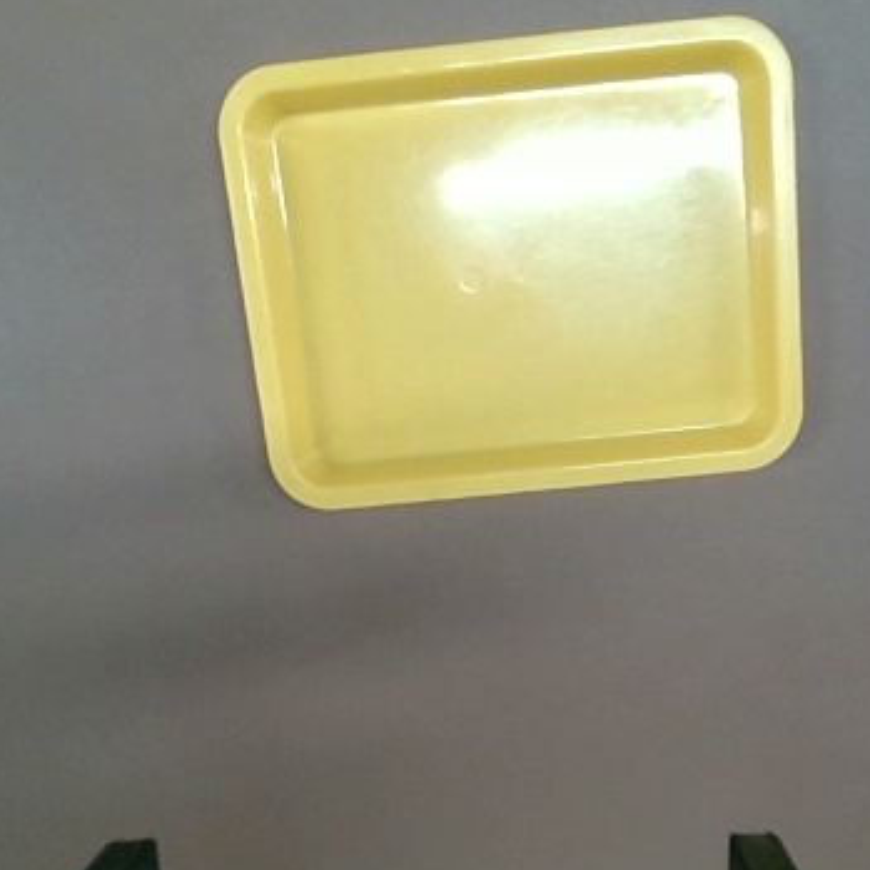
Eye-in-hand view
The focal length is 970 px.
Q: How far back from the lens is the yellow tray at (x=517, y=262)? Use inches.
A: 23.6 inches.
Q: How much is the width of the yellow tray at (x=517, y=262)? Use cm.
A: 33.4 centimeters.
